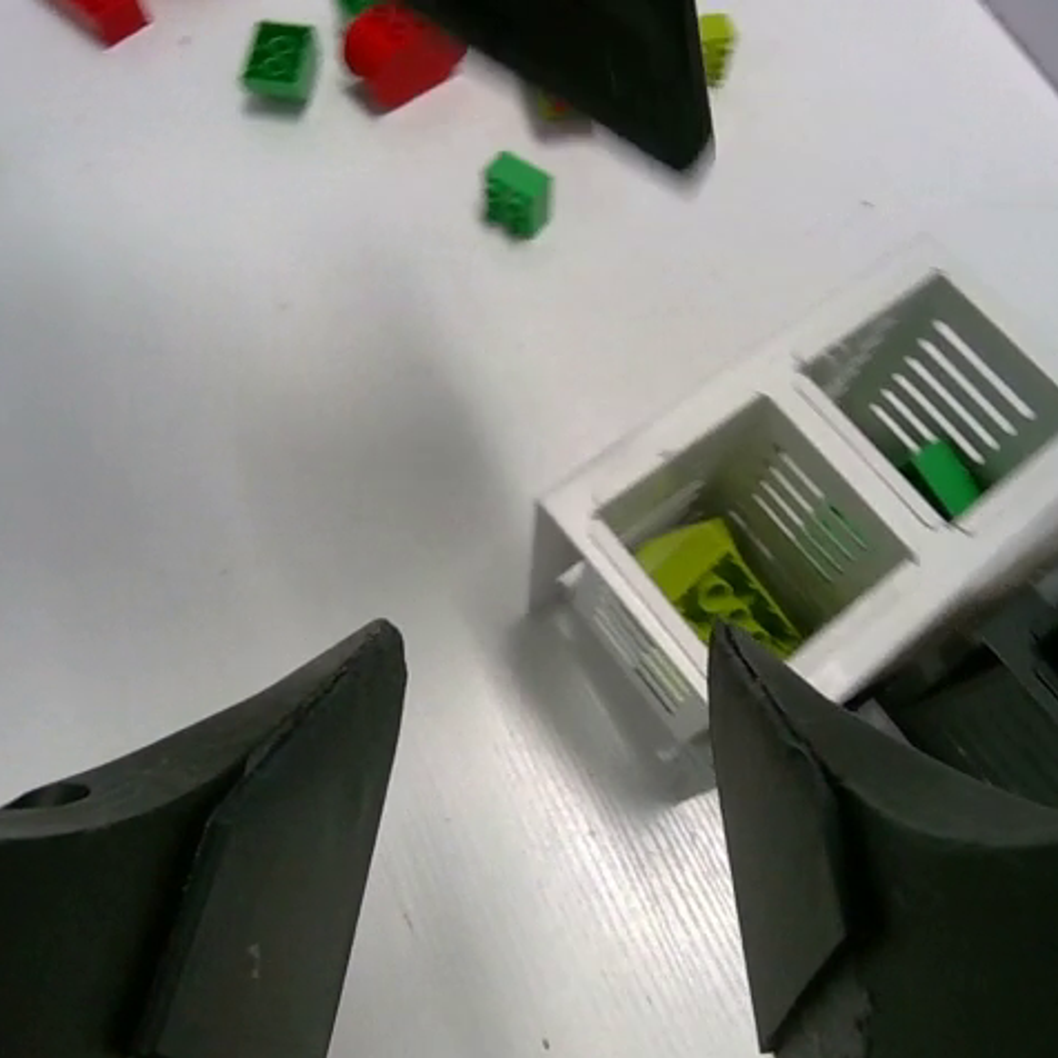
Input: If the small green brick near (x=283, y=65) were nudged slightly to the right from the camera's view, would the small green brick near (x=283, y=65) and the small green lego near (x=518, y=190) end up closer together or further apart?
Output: closer together
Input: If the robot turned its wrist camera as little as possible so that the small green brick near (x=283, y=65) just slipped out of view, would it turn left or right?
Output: right
